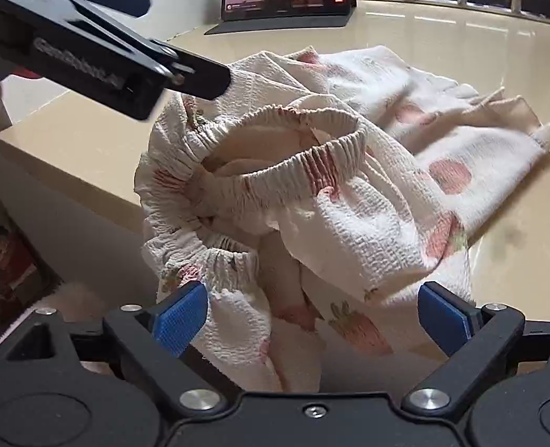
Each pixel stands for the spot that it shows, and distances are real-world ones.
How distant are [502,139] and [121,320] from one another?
0.289 meters

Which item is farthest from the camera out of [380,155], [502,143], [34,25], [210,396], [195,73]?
[502,143]

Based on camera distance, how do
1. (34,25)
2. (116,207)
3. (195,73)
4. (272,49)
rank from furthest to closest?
(272,49) > (116,207) > (195,73) > (34,25)

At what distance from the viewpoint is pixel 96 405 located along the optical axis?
0.178 feet

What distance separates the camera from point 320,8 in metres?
0.721

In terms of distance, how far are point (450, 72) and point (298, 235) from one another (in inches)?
15.99

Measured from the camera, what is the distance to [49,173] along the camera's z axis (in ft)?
1.374

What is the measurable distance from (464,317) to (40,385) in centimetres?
10.0

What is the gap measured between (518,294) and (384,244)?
4.66 inches

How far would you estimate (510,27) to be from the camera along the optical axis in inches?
23.81

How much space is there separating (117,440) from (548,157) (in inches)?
14.56

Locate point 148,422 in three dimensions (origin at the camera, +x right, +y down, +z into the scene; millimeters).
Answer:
(-20, 30, 52)

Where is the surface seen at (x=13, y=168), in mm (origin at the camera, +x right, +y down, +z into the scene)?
(-421, -76, 523)

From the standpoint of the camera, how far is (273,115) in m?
0.185

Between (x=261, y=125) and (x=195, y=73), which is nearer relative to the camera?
(x=195, y=73)

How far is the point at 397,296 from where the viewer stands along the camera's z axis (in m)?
0.149

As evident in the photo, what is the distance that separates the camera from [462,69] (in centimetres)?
45.4

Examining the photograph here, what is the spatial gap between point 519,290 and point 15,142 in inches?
24.68

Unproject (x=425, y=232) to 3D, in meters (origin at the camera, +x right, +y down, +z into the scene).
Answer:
(0.068, 0.005, 0.171)

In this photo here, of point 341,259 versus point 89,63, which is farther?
point 341,259

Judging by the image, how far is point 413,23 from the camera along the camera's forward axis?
0.636 metres

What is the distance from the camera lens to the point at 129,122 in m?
0.457

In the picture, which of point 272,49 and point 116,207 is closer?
point 116,207
